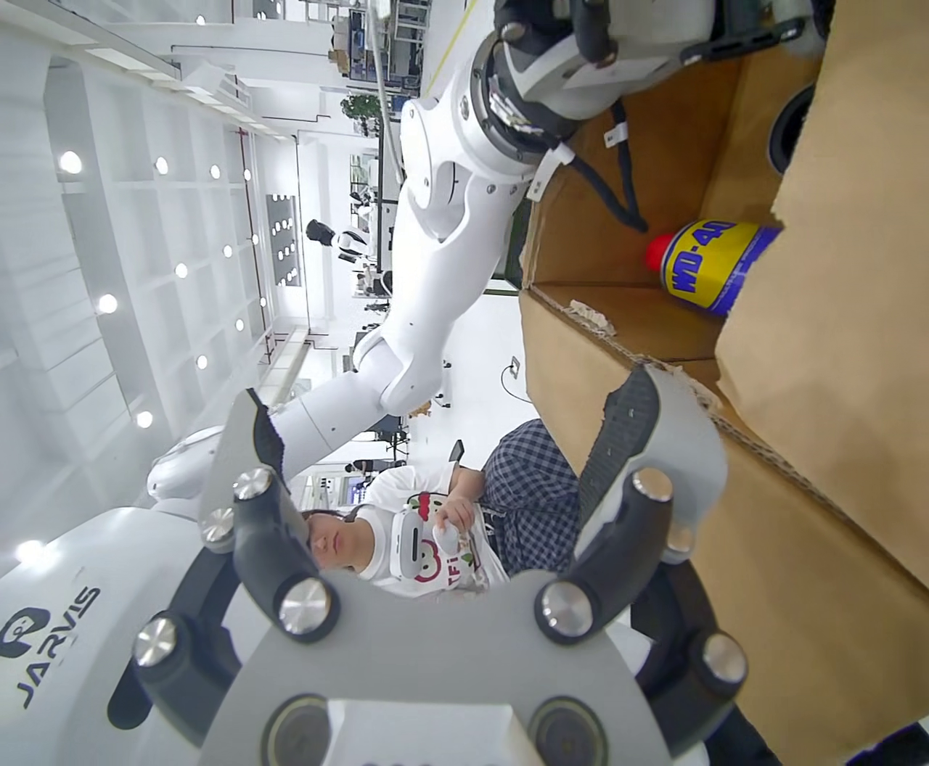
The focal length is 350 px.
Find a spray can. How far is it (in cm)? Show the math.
Pixel: (705, 262)
Opposite edges: (677, 297), (725, 221)
Apparent size = √((725 − 677)² + (297 − 221)²) = 90 px
Actual size ≈ 5.8 cm
Depth = focal length × actual size / apparent size = 350 × 5.8 / 90 = 22.6 cm
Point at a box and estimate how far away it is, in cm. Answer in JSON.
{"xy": [811, 562], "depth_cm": 9.8}
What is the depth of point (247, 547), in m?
0.067
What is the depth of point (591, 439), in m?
0.234
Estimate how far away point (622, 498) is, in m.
0.072
